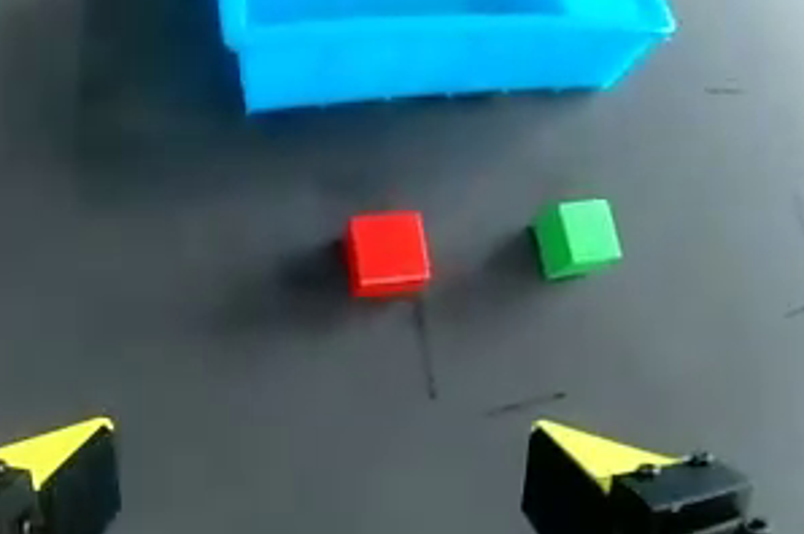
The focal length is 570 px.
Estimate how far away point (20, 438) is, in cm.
22.7
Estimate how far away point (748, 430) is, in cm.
24.7
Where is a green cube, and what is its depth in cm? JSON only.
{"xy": [573, 230], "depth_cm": 24.5}
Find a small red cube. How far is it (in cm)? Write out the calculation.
Location: (387, 244)
Edges: (382, 213), (392, 296)
Span in the image = √((392 - 382)² + (296 - 213)²) = 84 px
True span ≈ 3.6 cm
Depth = focal length × true span / span in the image = 570 × 3.6 / 84 = 24.4 cm
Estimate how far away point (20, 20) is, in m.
0.299
